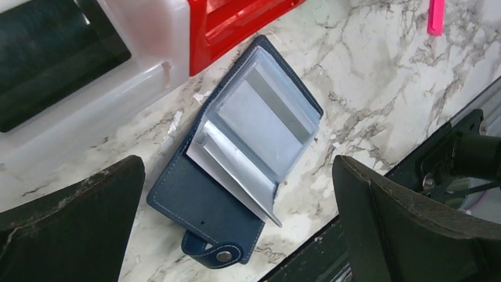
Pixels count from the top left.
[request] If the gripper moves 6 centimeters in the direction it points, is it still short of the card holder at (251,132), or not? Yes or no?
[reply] Yes
